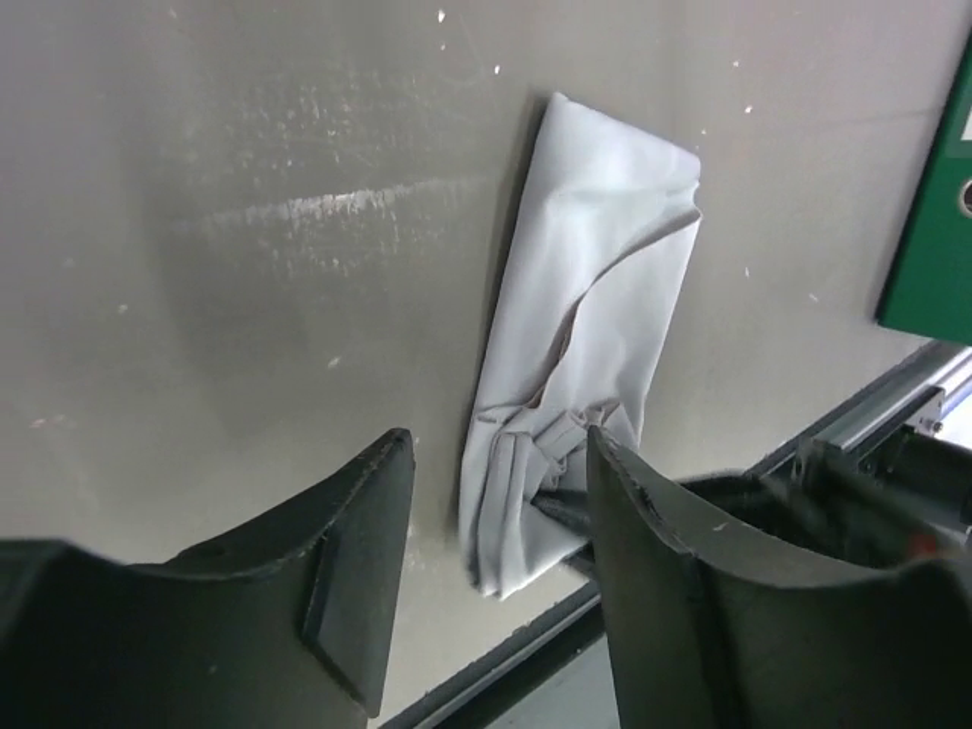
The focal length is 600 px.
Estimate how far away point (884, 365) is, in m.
0.431
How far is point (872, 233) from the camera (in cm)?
34.9
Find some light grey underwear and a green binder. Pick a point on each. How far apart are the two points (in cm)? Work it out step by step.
Light grey underwear: at (586, 321), depth ≈ 20.9 cm
Green binder: at (934, 213), depth ≈ 36.2 cm
Difference in the image plane ≈ 25.2 cm
Depth difference = 36.2 - 20.9 = 15.3 cm
Straight-line distance = √(difference in the image plane² + depth difference²) = √(25.2² + 15.3²) = 29.5 cm
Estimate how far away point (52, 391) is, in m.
0.122
